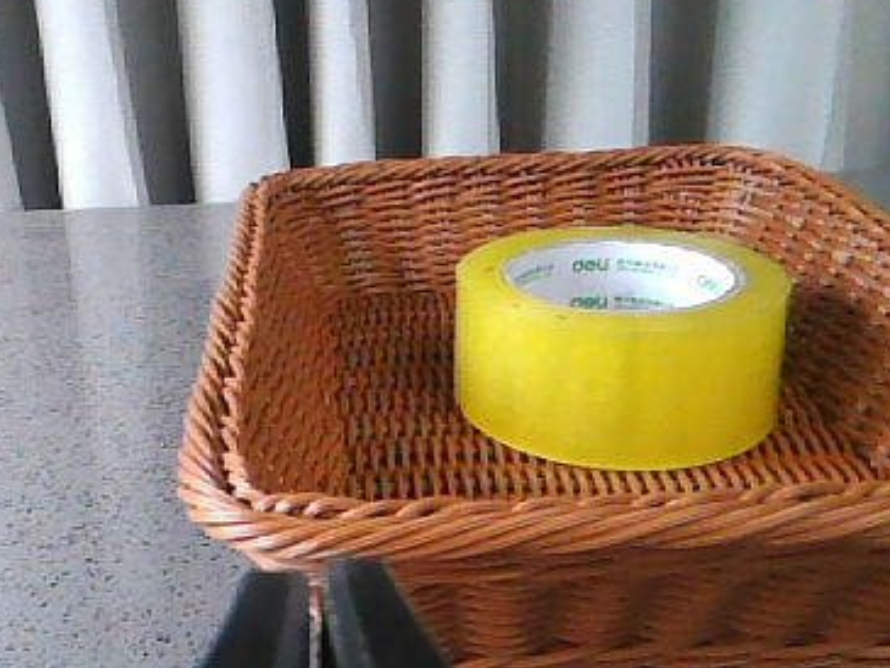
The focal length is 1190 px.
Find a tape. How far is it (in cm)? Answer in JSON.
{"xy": [623, 344], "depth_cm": 37.1}
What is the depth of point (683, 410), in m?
0.379
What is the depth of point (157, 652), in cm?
32.5
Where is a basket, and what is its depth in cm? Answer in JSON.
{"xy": [581, 518], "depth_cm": 25.1}
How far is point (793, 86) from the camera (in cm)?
75.2
